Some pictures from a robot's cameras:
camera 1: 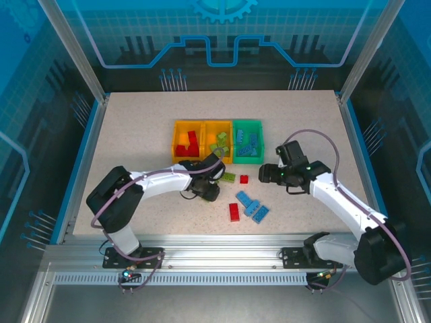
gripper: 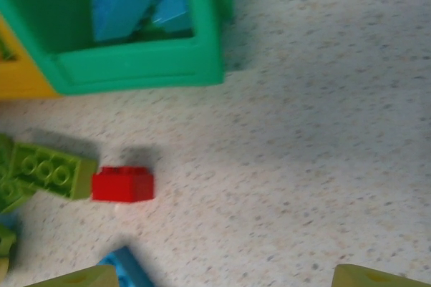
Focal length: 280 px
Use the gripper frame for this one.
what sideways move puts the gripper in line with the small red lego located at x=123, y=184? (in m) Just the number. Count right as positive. -0.065
